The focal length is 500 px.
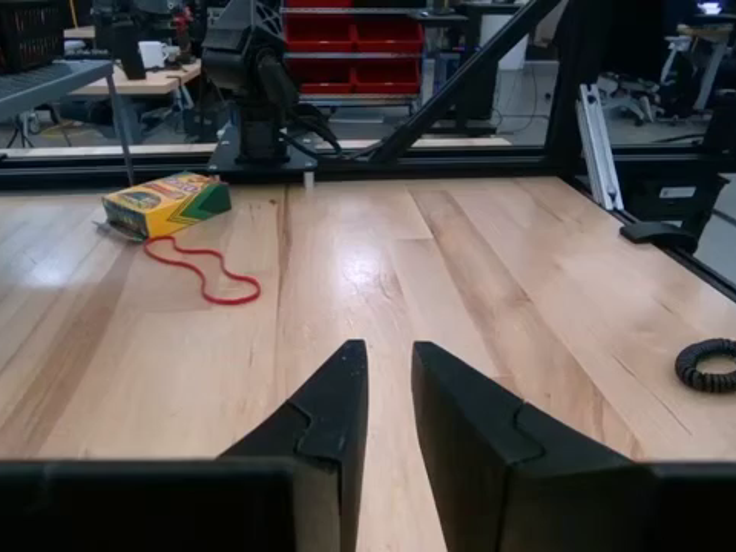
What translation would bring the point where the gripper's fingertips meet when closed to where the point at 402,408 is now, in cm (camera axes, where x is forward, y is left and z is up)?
(16.2, -1.3, -5.2)

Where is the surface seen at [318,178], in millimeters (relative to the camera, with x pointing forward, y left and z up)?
(584, 59, 114)

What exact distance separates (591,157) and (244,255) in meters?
0.39

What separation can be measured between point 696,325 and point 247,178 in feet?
1.46

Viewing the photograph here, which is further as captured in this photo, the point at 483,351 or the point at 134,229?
the point at 134,229

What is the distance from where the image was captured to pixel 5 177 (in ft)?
1.75

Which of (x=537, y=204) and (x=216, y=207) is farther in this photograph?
(x=537, y=204)

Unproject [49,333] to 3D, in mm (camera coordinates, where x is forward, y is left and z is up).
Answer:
(318, 211, -38)

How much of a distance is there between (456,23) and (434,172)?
3.36m

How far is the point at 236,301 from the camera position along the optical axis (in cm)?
35.4

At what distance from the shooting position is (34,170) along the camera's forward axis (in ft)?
1.78

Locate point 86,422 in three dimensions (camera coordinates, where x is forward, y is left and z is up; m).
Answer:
(0.252, 0.148, -0.077)

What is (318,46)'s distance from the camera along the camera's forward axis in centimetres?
359.0

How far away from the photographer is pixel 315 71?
364.7cm

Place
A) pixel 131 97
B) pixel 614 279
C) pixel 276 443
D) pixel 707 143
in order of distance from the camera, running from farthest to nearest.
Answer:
pixel 131 97, pixel 707 143, pixel 614 279, pixel 276 443

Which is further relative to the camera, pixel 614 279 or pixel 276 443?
pixel 614 279

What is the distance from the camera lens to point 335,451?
0.06 m

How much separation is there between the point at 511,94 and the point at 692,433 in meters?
4.04

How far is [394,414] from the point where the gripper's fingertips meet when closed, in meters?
0.17

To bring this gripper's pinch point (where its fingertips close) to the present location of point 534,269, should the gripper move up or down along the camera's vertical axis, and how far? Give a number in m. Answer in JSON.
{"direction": "up", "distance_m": 0.026}

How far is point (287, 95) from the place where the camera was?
0.55 metres

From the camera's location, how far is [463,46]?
3.57 m

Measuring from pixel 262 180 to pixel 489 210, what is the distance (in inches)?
10.04

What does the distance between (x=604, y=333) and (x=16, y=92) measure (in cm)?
43.5

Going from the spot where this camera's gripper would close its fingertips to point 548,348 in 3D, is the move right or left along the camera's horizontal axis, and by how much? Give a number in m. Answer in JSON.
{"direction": "right", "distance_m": 0.109}

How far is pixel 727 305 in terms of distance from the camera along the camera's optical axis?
1.211ft

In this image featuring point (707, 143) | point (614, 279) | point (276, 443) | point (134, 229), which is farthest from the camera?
point (707, 143)
